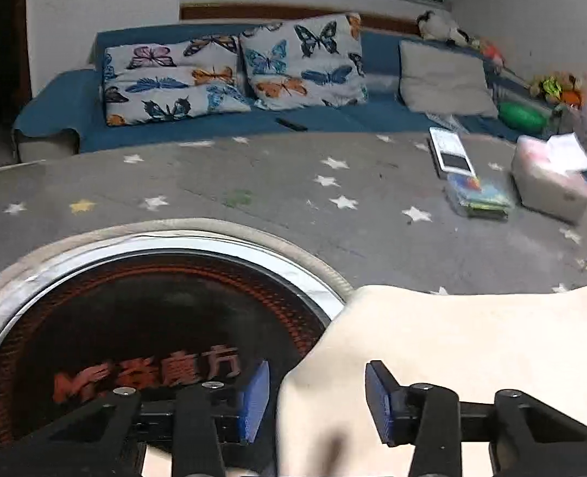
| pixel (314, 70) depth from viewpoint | 71.4 in. |
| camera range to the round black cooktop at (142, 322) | 9.6 in. |
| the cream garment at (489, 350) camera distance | 9.0 in. |
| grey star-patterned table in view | Yes. |
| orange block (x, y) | No orange block in view. |
